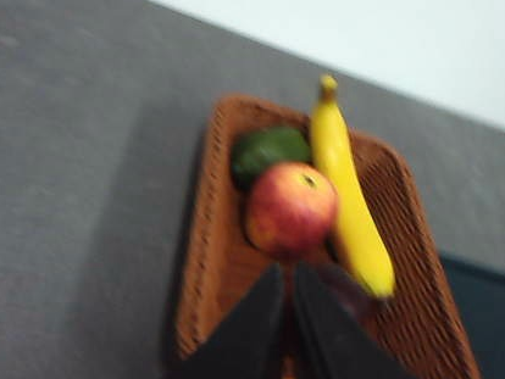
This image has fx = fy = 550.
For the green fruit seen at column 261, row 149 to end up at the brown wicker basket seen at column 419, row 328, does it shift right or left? Right.
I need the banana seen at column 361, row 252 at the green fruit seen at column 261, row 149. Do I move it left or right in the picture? Left.
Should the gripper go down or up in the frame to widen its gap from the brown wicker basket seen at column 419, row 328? Up.
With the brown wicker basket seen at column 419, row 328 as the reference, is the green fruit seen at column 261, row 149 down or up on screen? Up.
